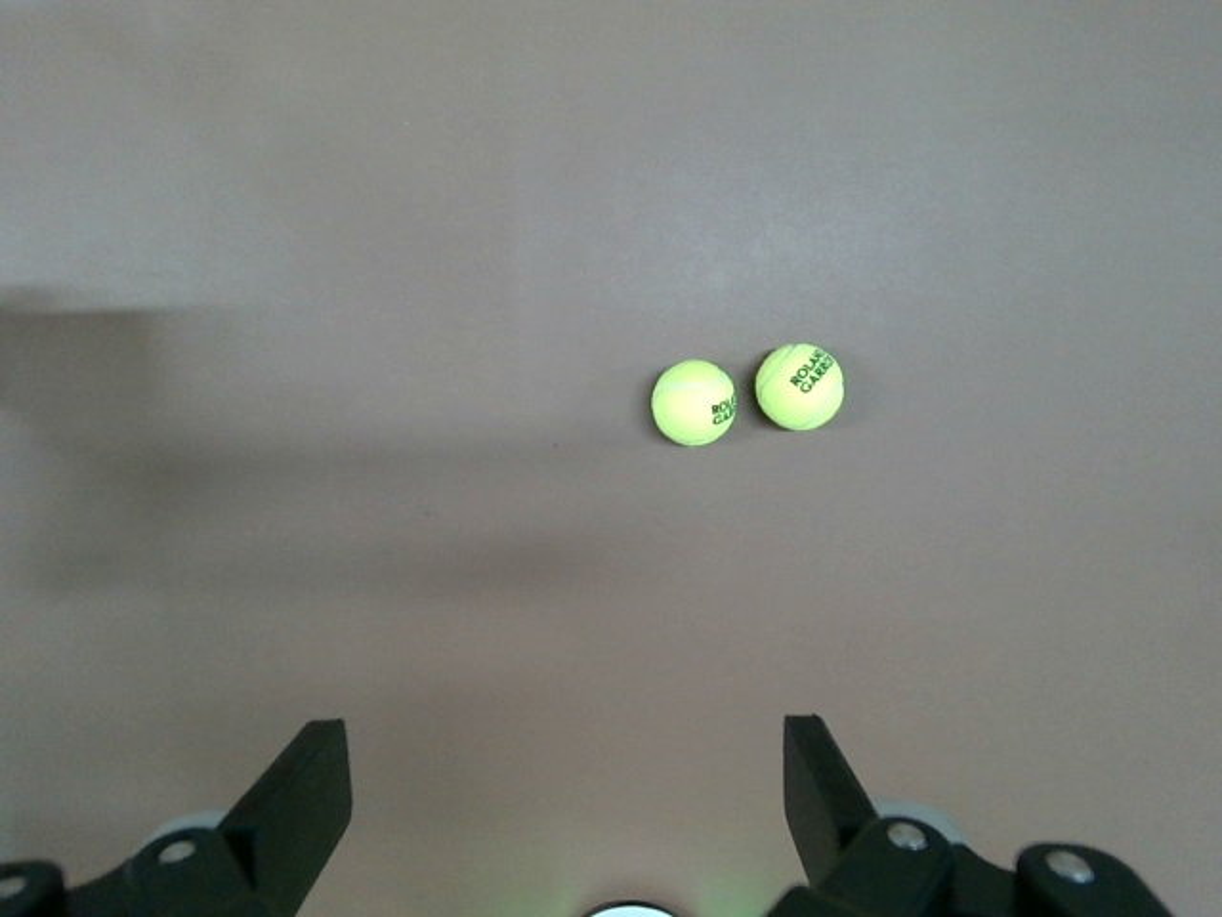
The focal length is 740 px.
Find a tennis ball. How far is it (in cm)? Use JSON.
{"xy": [694, 402], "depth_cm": 57.1}
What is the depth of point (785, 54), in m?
0.577
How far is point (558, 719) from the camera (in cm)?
68.7
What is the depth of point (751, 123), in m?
0.588
